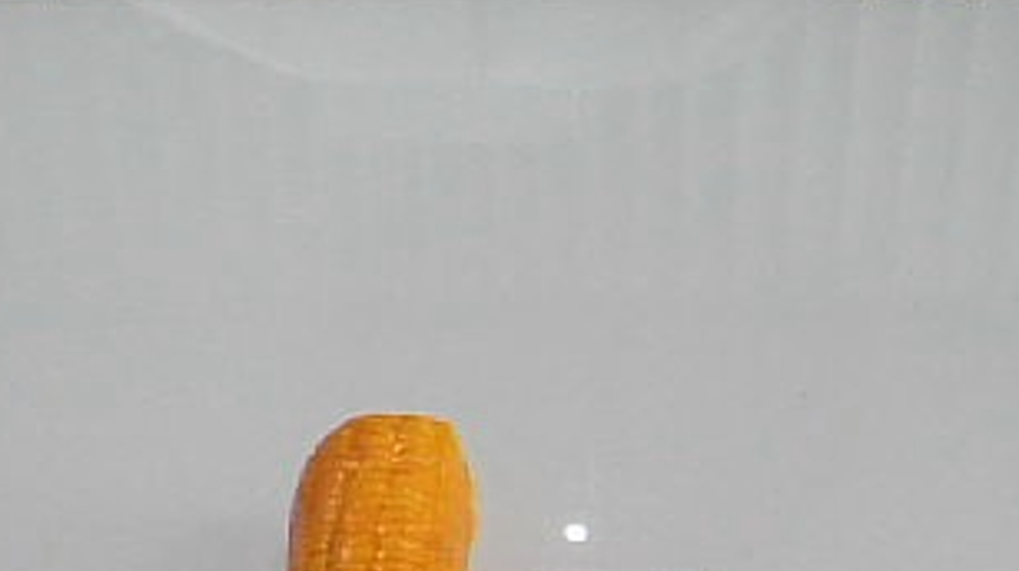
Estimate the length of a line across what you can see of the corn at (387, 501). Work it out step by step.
Real size ~ 4.2 cm
Edge pixels: (297, 501), (472, 501)
Apparent size = 472 - 297 = 175 px
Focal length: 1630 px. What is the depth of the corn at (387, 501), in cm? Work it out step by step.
Depth = focal length * real size / apparent size = 1630 * 4.2 / 175 = 39.1 cm
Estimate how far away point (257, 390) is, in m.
0.51
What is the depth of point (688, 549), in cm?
43.1
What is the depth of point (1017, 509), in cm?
44.6
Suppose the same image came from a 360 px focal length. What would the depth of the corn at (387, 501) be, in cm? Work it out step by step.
Depth = focal length * real size / apparent size = 360 * 4.2 / 175 = 8.6 cm
